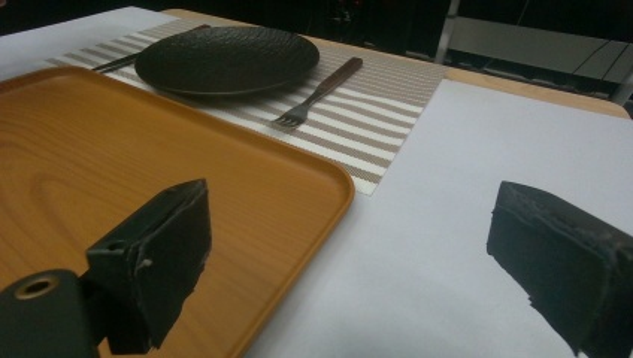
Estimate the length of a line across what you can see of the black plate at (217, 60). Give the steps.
True size ≈ 20.6 cm
Opposite edges: (136, 61), (318, 61)
Size in the image = 318 - 136 = 182 px
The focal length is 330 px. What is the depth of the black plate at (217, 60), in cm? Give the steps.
Depth = focal length × true size / size in the image = 330 × 20.6 / 182 = 37.4 cm
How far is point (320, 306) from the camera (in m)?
0.176
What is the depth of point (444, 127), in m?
0.316
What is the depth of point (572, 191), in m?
0.251
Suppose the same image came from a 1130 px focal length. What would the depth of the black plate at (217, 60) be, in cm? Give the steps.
Depth = focal length × true size / size in the image = 1130 × 20.6 / 182 = 127.9 cm
